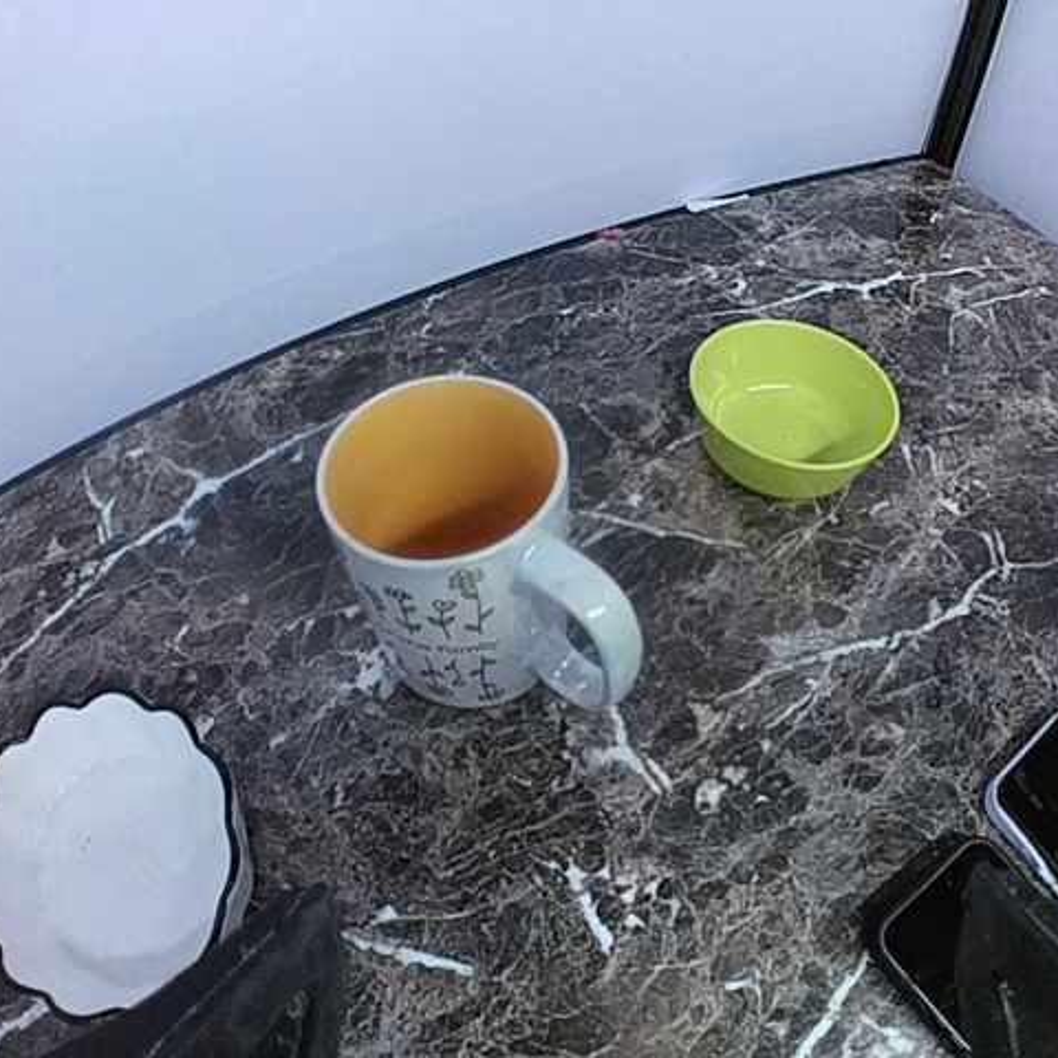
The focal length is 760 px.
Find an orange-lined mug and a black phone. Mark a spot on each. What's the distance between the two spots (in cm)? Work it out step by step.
Orange-lined mug: pixel (441, 479), depth ≈ 30.2 cm
Black phone: pixel (911, 920), depth ≈ 26.7 cm
Gap in the image plane ≈ 26.3 cm
Depth gap = 30.2 - 26.7 = 3.5 cm
Straight-line distance = √(gap in the image plane² + depth gap²) = √(26.3² + 3.5²) = 26.5 cm
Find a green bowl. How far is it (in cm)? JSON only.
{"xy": [799, 408], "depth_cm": 43.0}
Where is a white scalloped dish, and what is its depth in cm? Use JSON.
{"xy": [109, 843], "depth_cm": 25.5}
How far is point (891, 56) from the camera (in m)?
0.61
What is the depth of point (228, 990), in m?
0.06
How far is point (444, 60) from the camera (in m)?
0.40
